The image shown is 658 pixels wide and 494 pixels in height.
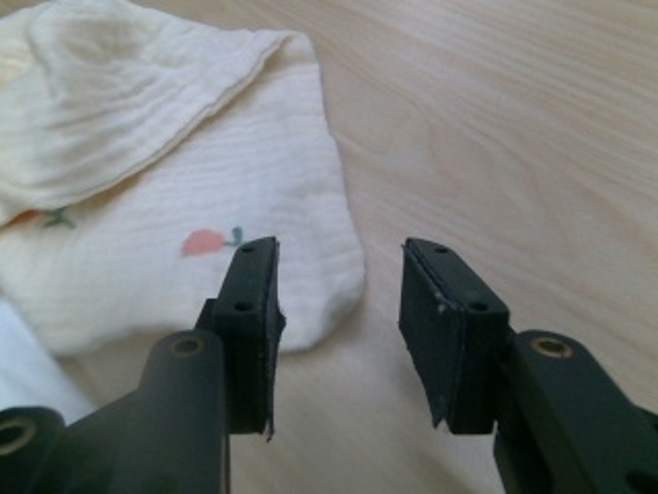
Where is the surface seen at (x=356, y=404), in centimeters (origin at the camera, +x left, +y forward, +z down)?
(-0.7, 12.1, 4.3)

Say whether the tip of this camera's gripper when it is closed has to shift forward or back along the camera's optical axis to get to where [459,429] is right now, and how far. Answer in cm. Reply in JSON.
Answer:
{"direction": "back", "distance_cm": 3.3}

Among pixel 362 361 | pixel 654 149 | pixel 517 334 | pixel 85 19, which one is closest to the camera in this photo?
pixel 517 334

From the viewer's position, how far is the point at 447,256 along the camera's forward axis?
3.67 inches

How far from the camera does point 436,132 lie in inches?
6.47

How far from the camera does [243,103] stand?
18.1 cm

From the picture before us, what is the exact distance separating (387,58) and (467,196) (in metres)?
0.075

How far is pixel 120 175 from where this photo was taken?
16.4cm

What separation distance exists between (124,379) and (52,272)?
2.25 inches

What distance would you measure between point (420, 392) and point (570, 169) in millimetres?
89

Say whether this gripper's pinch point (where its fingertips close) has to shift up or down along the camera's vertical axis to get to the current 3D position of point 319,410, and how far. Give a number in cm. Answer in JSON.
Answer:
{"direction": "down", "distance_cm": 3.6}

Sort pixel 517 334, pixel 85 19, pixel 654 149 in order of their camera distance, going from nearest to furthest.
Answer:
pixel 517 334 < pixel 654 149 < pixel 85 19

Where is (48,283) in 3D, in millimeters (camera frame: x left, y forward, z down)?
(97, 148, 12)

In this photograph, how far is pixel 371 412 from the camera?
120 mm

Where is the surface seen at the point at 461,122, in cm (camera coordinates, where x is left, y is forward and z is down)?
(-4.8, 16.6, -4.5)

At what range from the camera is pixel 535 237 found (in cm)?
14.0

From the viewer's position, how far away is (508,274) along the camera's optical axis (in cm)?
13.5

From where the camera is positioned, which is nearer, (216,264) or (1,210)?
(216,264)

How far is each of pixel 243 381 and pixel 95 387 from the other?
0.072 m

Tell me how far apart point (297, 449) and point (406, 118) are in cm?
12.0

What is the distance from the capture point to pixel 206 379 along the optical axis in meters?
0.059

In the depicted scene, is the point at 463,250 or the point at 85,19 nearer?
the point at 463,250

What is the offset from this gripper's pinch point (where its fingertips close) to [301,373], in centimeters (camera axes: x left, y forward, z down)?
(1.0, 1.4, 2.8)

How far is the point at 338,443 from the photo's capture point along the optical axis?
0.384ft

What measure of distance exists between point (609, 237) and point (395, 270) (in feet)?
0.209

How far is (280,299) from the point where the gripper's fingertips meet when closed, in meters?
0.031

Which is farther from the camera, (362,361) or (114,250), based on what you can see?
(114,250)
